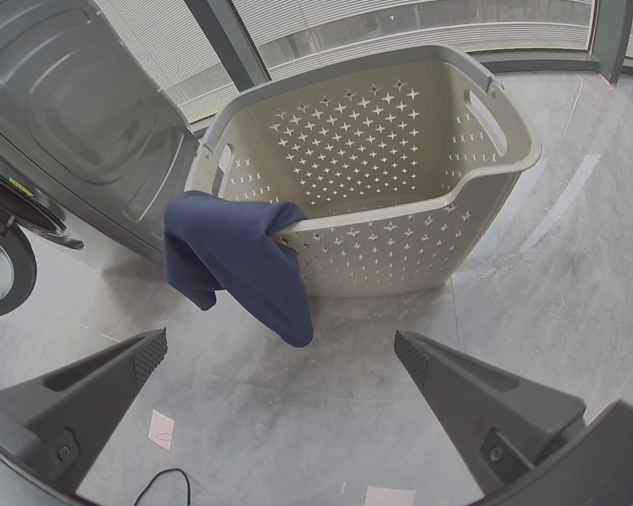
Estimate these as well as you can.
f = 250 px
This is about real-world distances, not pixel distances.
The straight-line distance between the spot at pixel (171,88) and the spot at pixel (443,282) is 121.3 centimetres.
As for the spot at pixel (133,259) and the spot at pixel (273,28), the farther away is the spot at pixel (273,28).
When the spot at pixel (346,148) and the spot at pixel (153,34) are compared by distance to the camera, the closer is the spot at pixel (346,148).
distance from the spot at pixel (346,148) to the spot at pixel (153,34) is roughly 91.1 centimetres
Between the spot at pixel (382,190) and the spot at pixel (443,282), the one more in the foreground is the spot at pixel (443,282).
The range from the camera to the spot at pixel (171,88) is 79.8 centimetres.
